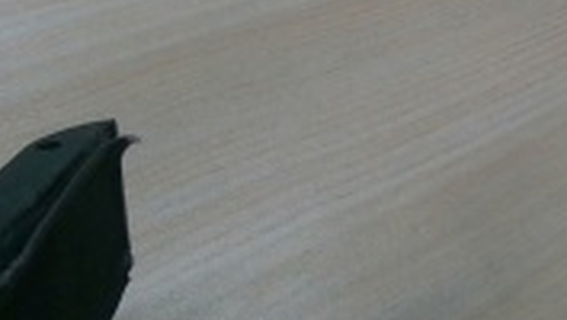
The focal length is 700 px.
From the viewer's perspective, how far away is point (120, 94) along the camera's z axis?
0.476 feet

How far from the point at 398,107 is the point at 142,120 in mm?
55

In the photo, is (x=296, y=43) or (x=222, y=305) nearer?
(x=222, y=305)

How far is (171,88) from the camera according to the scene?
14.8cm

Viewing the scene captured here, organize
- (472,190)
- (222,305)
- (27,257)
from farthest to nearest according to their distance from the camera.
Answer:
1. (472,190)
2. (222,305)
3. (27,257)

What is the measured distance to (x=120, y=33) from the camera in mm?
154

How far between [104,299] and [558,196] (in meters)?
0.10

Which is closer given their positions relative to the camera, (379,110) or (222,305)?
(222,305)

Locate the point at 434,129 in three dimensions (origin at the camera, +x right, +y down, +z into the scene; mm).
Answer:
(33, -7, 151)

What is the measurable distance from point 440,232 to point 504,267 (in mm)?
14

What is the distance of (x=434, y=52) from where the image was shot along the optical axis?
16.5cm

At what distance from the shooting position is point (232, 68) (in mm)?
153

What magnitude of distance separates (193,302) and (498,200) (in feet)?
0.21

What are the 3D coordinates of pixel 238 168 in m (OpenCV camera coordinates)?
(-0.008, 0.001, 0.139)

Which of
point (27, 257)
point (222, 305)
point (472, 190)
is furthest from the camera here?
point (472, 190)

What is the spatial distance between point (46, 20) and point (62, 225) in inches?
3.50

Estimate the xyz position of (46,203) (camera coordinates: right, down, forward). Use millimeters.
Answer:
(-25, 4, 77)

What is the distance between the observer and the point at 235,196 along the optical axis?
135 millimetres

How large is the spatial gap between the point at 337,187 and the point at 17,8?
80 millimetres

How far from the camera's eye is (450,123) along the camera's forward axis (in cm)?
15.3

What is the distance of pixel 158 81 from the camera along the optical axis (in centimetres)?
14.8

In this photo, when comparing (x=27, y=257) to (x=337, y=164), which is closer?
(x=27, y=257)

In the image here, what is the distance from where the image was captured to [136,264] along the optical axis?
12.5 cm
